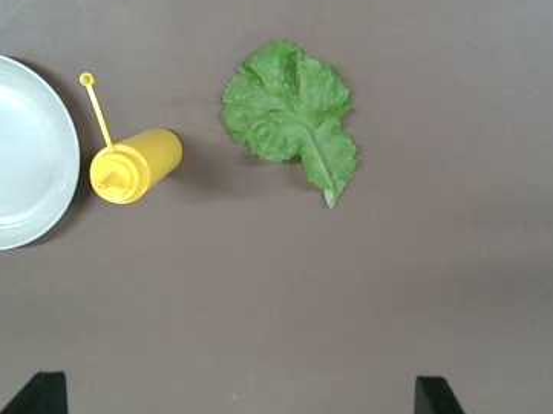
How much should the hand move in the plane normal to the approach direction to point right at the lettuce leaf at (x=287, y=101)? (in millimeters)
right: 16 millimeters / up: 81 millimeters

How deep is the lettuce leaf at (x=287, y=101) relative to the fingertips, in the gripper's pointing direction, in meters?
roughly 0.423 meters

